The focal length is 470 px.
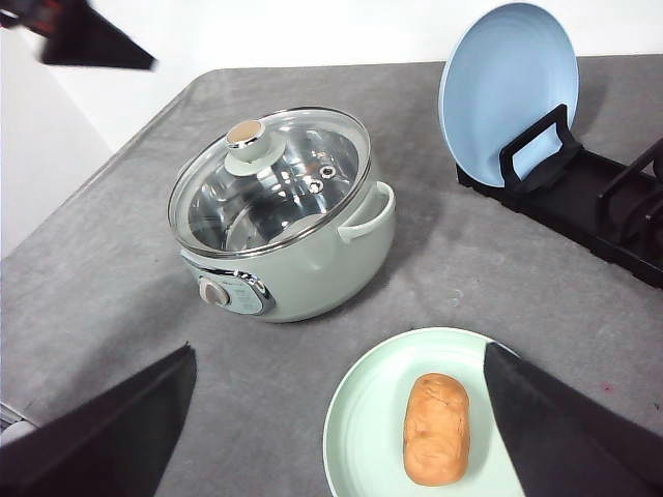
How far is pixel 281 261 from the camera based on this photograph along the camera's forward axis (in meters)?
0.449

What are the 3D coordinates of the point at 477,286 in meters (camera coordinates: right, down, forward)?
(0.148, 0.042, 0.508)

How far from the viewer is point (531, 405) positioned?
0.325ft

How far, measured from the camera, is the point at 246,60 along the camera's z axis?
105.4cm

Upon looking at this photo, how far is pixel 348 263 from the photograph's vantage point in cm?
48.2

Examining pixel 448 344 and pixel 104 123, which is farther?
pixel 104 123

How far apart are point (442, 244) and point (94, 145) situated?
1.423 m

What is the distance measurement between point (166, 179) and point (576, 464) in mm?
852

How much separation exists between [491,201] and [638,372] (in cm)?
25.1

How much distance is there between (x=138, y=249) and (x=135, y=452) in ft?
2.275

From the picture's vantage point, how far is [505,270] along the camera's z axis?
51.1cm

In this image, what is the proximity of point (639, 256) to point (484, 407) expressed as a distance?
8.24 inches

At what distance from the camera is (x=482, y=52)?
0.521 m

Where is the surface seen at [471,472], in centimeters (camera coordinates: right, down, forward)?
(10.8, 18.6, 38.8)

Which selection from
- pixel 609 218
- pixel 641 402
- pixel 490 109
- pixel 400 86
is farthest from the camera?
pixel 400 86

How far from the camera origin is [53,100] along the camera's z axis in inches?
56.28

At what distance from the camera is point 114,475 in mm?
86

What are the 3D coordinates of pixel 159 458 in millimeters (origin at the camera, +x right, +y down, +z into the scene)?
(-40, 46, 104)

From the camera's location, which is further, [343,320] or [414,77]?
[414,77]

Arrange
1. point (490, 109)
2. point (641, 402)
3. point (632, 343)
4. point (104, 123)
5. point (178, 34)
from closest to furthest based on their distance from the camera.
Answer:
point (641, 402)
point (632, 343)
point (490, 109)
point (178, 34)
point (104, 123)

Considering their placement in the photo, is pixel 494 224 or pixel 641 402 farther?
pixel 494 224

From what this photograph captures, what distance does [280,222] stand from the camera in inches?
24.31

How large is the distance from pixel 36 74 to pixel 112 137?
273 mm
